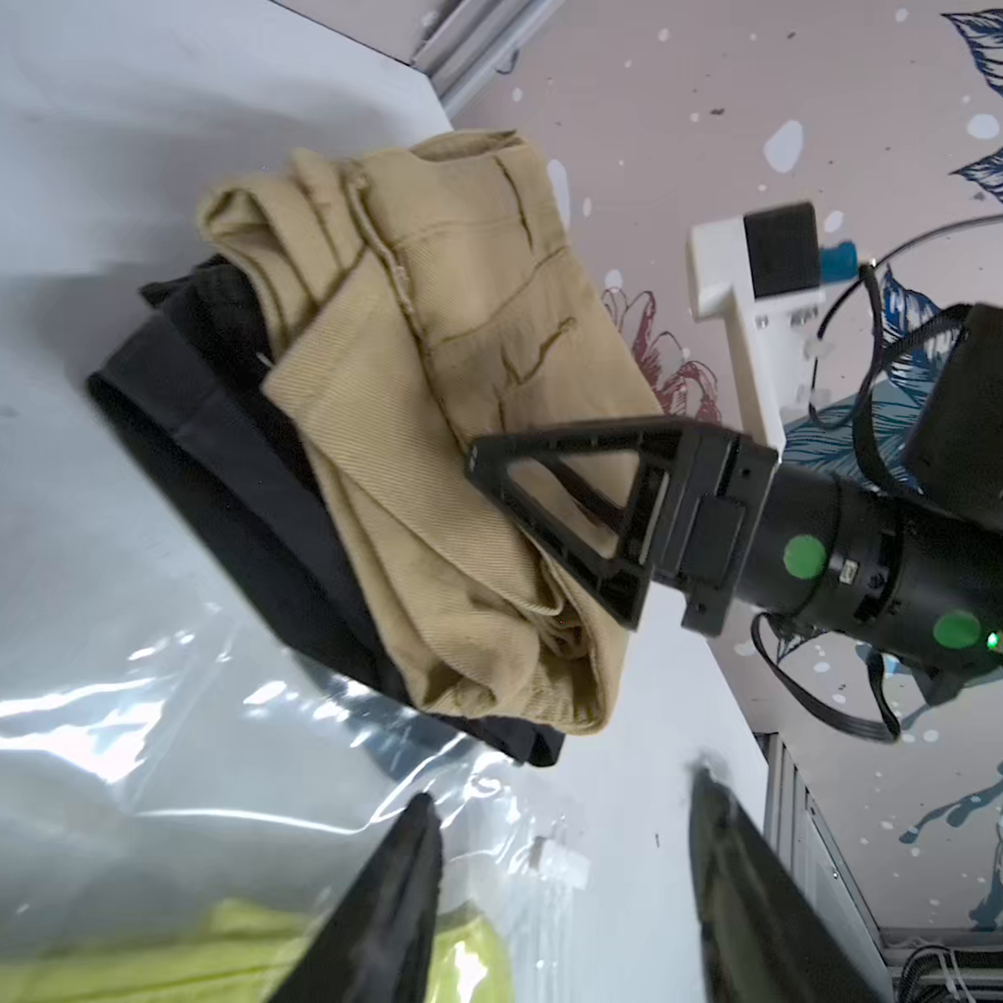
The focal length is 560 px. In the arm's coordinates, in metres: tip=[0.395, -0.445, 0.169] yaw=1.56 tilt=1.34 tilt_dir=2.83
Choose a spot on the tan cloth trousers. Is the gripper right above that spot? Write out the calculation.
Tan cloth trousers: at (445, 336)
Where the gripper would land: (163, 897)
Gap right in the image ≈ -0.008 m (measured in the arm's xy plane; from this camera angle, the point appears right of the landing spot)
Gap up in the image ≈ 0.173 m
Image right, in the arm's axes = (cos(yaw), sin(yaw)) = (cos(1.56), sin(1.56)) = (0.011, 1.000)
Image up, in the arm's axes = (-sin(yaw), cos(yaw)) = (-1.000, 0.011)
Move = gap right × image right + gap up × image up = -0.008 × (0.011, 1.000) + 0.173 × (-1.000, 0.011) = (-0.173, -0.006) m
Target = tip + move = (0.395, -0.445) + (-0.173, -0.006) = (0.222, -0.451) m
Distance to move = √((-0.173)² + (-0.006)²) = 0.173 m
Lined up (within 0.02 m)? 0.173 ≥ 0.02, so no
